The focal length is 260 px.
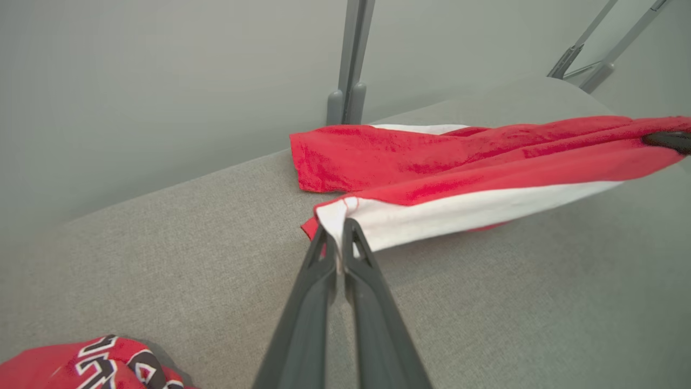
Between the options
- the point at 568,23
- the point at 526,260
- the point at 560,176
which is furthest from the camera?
the point at 568,23

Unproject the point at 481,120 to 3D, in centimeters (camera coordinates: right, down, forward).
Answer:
(23.2, -14.5, 44.4)

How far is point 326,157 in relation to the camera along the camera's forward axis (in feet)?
1.07

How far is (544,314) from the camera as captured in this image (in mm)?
272

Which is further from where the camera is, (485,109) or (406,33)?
(406,33)

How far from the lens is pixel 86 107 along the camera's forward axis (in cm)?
39.5

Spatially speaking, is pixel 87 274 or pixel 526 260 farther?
pixel 526 260

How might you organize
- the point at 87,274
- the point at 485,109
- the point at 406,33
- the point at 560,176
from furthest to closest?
the point at 406,33, the point at 485,109, the point at 87,274, the point at 560,176

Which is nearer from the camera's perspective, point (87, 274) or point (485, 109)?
point (87, 274)

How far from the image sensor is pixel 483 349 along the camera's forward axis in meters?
0.25

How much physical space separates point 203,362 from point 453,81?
93.6 cm

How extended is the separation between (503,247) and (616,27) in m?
1.14

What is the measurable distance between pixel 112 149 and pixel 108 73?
0.15m

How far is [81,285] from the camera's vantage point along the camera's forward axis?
24.5 cm

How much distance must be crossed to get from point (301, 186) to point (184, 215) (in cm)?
13.5

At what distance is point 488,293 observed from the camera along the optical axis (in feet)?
0.90

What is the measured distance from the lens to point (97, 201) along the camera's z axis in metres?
0.52

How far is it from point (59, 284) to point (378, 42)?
0.68 metres

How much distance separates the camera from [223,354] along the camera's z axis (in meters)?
0.22

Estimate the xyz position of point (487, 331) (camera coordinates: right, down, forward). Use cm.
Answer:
(14.0, 12.3, 25.5)

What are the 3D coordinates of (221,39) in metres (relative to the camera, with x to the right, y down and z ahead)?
(-0.203, -0.275, 0.426)

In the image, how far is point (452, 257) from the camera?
0.29 metres

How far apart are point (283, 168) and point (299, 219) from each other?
8.4cm
